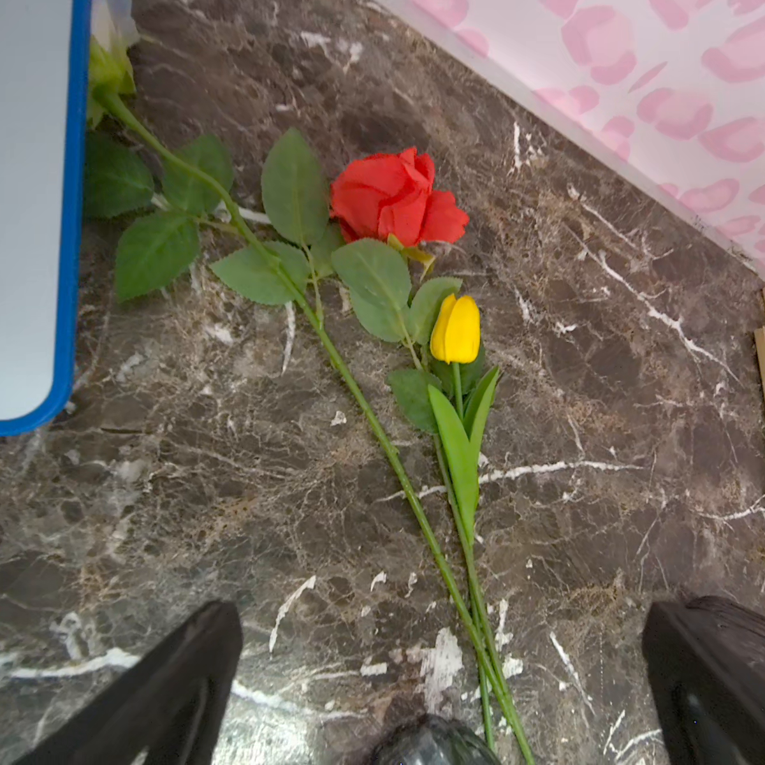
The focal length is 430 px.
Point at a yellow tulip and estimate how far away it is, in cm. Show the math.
Location: (456, 330)
Opposite edges: (454, 362), (457, 297)
Size in pixels = sqrt((457 - 454)**2 + (362 - 297)**2) = 65 px
Physical size ~ 4.2 cm
Depth = focal length * physical size / size in pixels = 430 * 4.2 / 65 = 27.8 cm
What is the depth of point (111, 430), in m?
0.218
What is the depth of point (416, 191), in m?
0.262
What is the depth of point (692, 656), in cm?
8.1
